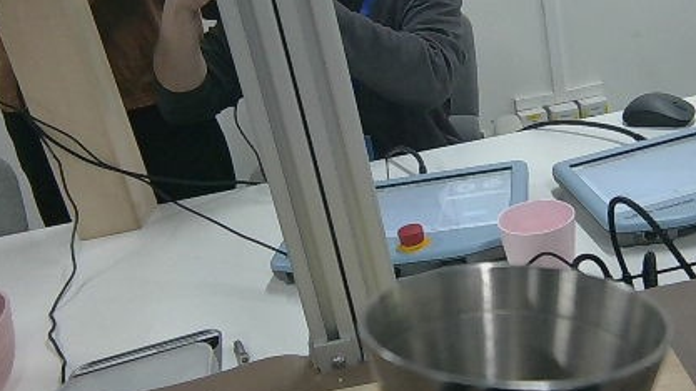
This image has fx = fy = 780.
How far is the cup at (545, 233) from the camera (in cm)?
73.7
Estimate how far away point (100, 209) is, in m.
1.118
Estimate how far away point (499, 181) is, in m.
0.980
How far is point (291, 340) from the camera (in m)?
0.778
